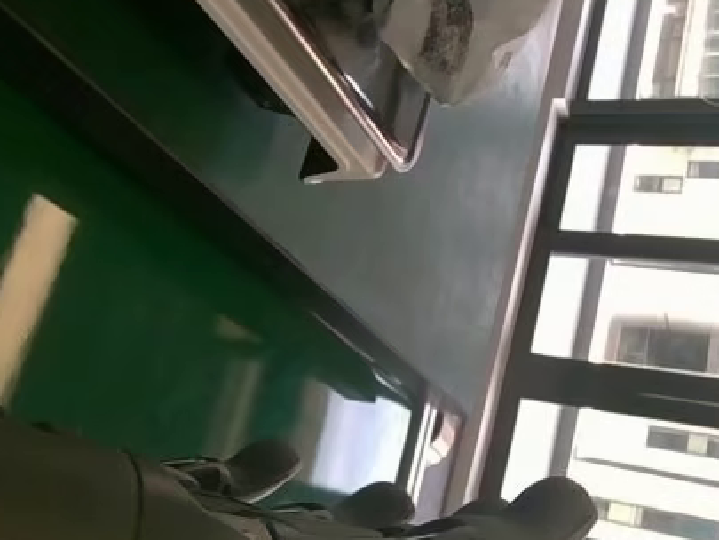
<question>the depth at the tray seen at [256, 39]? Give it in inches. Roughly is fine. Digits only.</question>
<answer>10</answer>
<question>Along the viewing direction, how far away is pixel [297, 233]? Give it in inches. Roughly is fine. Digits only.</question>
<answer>16</answer>
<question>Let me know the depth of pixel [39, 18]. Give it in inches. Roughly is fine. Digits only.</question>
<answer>11</answer>
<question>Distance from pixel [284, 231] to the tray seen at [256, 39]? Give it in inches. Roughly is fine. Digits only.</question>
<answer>6</answer>
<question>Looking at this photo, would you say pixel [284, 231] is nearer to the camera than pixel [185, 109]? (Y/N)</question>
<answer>N</answer>
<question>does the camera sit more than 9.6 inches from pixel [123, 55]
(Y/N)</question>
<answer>Y</answer>
